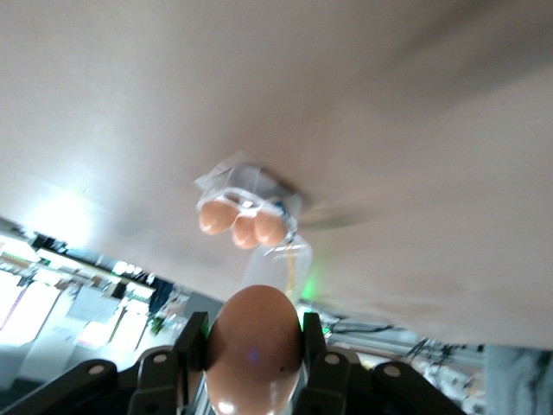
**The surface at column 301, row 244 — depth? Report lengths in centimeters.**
Roughly 38.9 centimeters.

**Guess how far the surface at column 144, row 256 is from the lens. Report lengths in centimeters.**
Roughly 108.3 centimeters.

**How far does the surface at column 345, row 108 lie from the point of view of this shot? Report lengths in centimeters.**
Roughly 24.3 centimeters.

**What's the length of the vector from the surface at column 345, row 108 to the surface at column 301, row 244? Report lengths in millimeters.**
Roughly 187 millimeters.

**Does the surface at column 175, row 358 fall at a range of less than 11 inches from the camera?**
Yes.

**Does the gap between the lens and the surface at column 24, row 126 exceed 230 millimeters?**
Yes.

